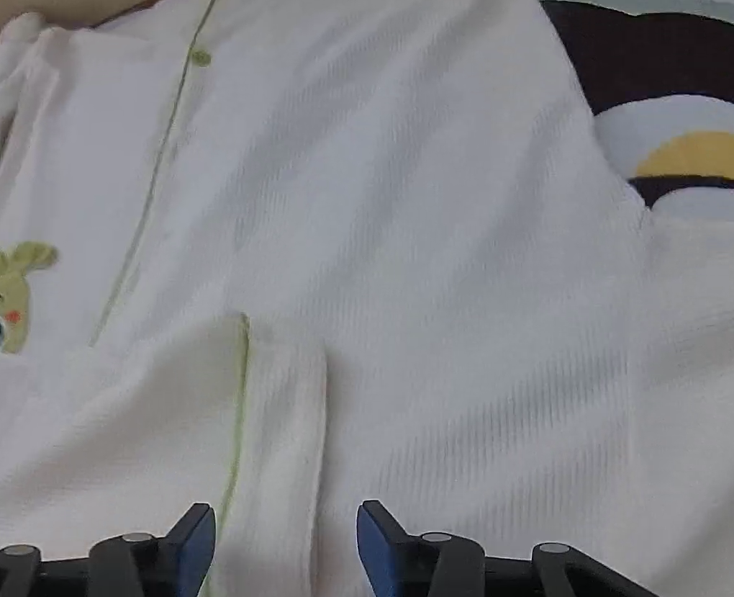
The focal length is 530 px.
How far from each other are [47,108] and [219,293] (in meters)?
0.37

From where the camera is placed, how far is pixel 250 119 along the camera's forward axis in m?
0.32

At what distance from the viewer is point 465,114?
26.6 cm

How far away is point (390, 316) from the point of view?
0.23 m

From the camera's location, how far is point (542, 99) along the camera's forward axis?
0.25m

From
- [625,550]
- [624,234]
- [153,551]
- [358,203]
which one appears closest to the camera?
[153,551]

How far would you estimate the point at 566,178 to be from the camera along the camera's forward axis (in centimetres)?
23.3

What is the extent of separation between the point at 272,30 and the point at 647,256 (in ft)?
1.00

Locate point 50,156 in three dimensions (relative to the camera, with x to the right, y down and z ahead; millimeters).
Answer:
(-281, -143, 421)

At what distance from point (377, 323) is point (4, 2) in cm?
66.0

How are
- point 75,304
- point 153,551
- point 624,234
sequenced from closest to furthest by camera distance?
point 153,551 → point 624,234 → point 75,304

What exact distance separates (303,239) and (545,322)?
4.86 inches

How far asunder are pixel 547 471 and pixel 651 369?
5.7cm

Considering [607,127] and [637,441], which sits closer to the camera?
[637,441]

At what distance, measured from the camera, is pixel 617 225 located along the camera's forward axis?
215 mm

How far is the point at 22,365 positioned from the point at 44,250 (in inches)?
3.92

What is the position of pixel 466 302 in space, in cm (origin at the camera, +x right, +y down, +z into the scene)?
(4.1, 0.1, 22.2)

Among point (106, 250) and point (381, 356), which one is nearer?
point (381, 356)

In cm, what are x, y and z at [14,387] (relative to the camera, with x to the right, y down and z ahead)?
(-23.4, 5.2, 29.9)

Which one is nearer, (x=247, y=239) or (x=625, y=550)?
(x=625, y=550)

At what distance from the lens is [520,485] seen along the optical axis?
0.18m

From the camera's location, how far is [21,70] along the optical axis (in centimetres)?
47.0

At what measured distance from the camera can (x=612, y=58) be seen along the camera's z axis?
0.26 meters
